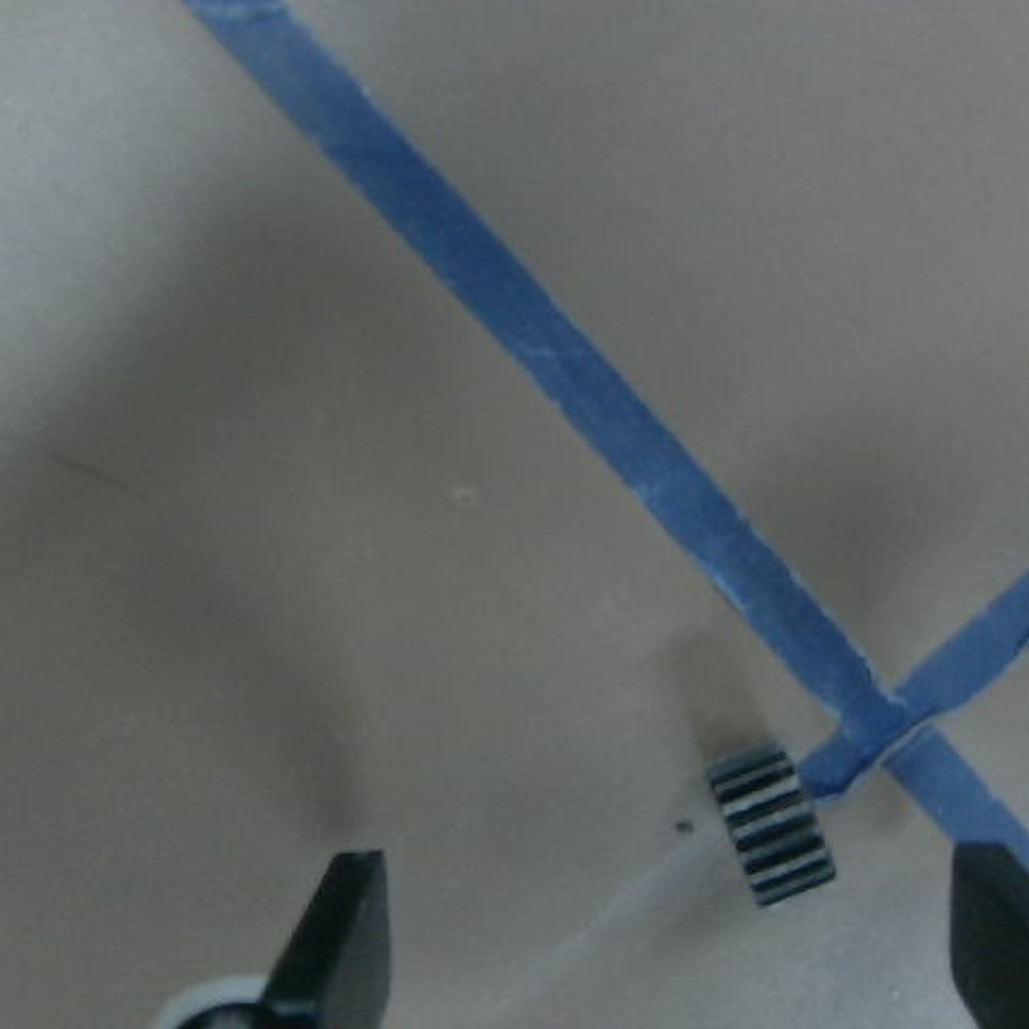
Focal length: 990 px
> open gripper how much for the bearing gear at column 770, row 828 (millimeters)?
Approximately 13 millimeters.
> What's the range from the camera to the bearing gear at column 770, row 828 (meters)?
0.151 meters, roughly.
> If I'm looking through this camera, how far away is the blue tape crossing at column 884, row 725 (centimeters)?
That's 15.5 centimeters.
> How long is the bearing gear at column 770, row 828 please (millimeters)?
Roughly 23 millimeters at its longest.
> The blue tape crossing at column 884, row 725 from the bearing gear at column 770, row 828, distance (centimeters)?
About 2.4 centimeters, straight-line.
